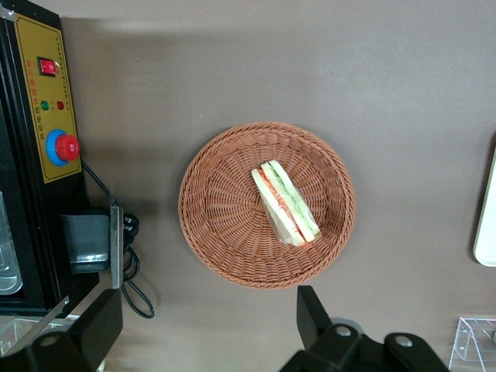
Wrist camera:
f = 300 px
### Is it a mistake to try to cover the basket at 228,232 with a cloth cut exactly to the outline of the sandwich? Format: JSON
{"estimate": "yes"}

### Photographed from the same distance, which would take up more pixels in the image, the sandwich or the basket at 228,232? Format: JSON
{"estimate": "the basket"}

